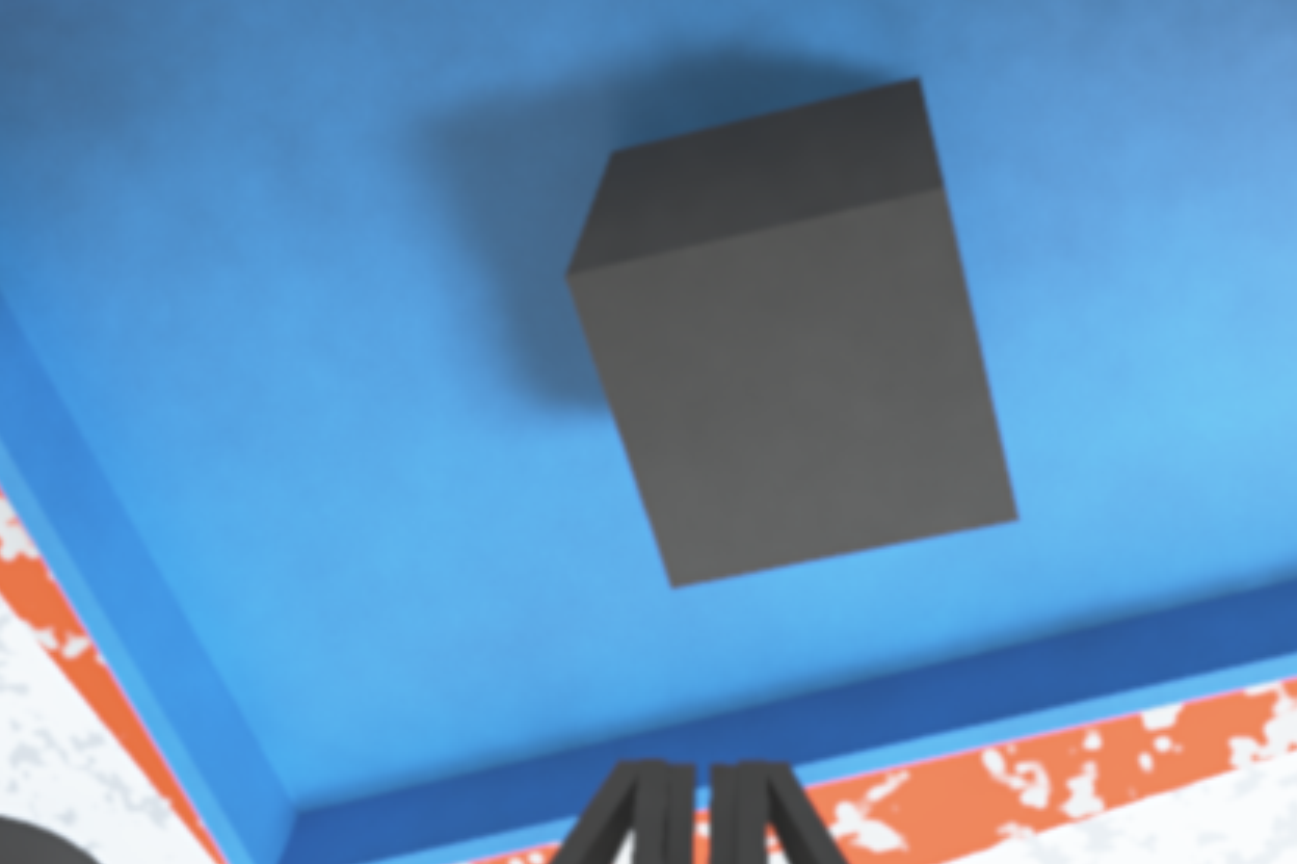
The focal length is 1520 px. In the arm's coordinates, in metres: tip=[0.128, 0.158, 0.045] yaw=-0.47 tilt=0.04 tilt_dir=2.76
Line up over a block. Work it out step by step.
Block: at (790, 338)
Going straight down, the gripper lands at: (748, 303)
Offset right in the image ~ 0.006 m
Offset up in the image ~ -0.005 m
Image right, in the arm's axes = (cos(yaw), sin(yaw)) = (cos(-0.47), sin(-0.47)) = (0.892, -0.453)
Image up, in the arm's axes = (-sin(yaw), cos(yaw)) = (0.453, 0.892)
Move = offset right * image right + offset up * image up = 0.006 * (0.892, -0.453) + (-0.005) * (0.453, 0.892) = (0.003, -0.007) m
Target = tip + move = (0.128, 0.158) + (0.003, -0.007) = (0.131, 0.151) m
Distance to move = sqrt(0.003**2 + (-0.007)**2) = 0.008 m
Already lined up (within 0.02 m)? 0.008 < 0.02, so yes
